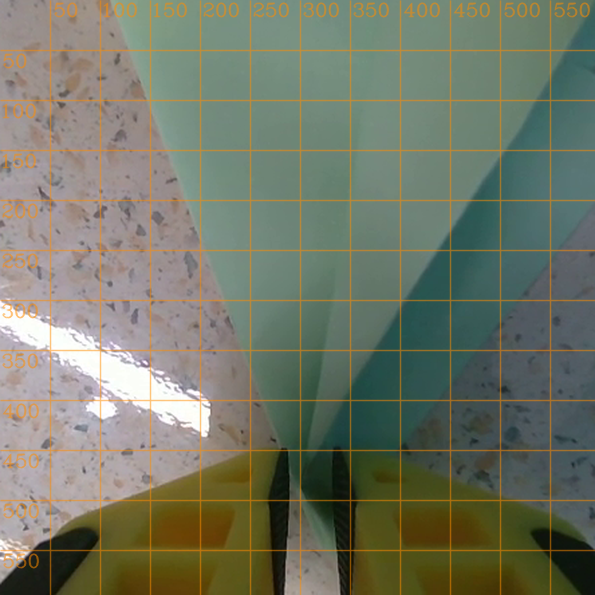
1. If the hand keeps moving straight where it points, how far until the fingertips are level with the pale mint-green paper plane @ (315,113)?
0.7 inches or so.
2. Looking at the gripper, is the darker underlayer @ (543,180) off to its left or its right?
The darker underlayer @ (543,180)? right.
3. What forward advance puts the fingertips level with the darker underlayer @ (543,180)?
0.5 inches ahead.
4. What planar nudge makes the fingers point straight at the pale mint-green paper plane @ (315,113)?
Correction is 0.0 inches to the right and 2.3 inches up.
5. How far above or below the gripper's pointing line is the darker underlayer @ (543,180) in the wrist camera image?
That's 2.0 inches up, gripper frame.
